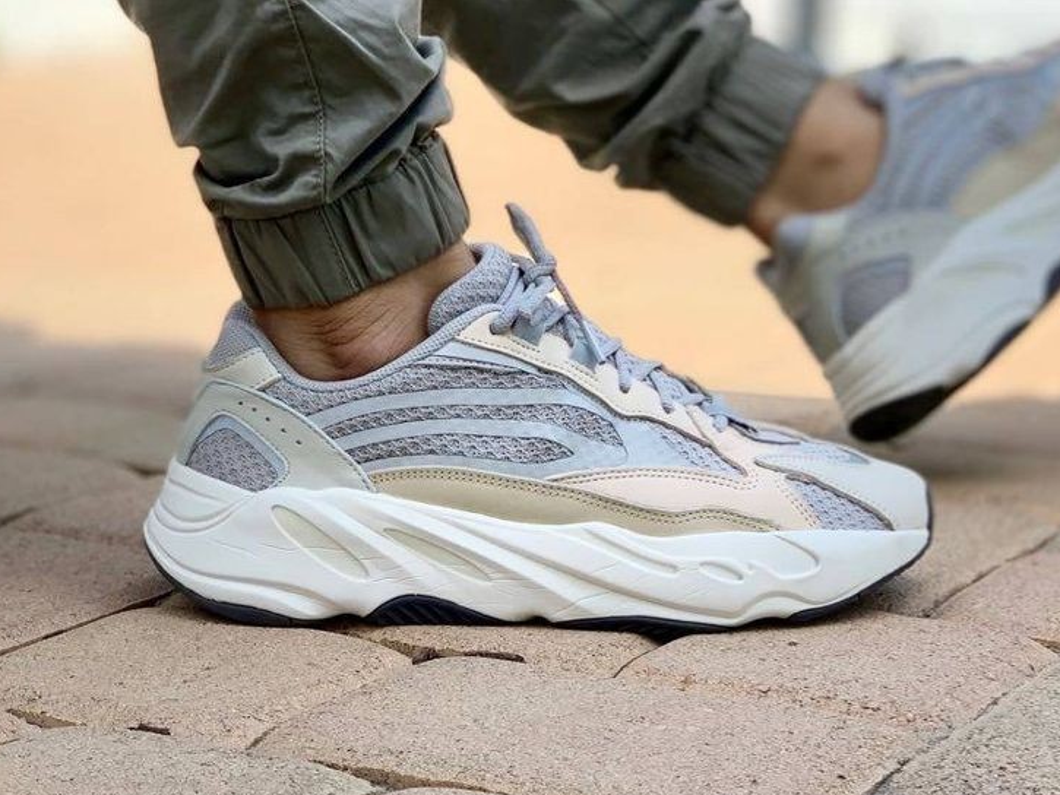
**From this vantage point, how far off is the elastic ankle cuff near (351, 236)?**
About 134.6 centimetres

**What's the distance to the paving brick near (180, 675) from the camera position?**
About 130.0 centimetres

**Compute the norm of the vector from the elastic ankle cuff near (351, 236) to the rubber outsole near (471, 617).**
About 16.0 centimetres

